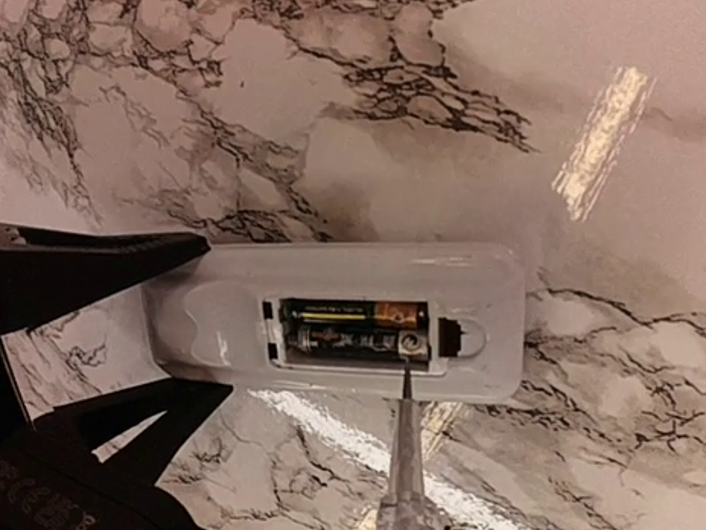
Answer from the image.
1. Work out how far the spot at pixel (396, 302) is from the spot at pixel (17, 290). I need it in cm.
10.3
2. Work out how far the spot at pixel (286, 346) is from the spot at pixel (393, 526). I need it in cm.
8.4
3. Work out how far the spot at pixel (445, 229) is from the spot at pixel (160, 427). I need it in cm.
11.6
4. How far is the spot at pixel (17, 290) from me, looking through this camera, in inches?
4.4
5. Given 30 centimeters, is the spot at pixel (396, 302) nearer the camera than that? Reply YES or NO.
YES
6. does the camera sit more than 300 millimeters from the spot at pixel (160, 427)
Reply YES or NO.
NO
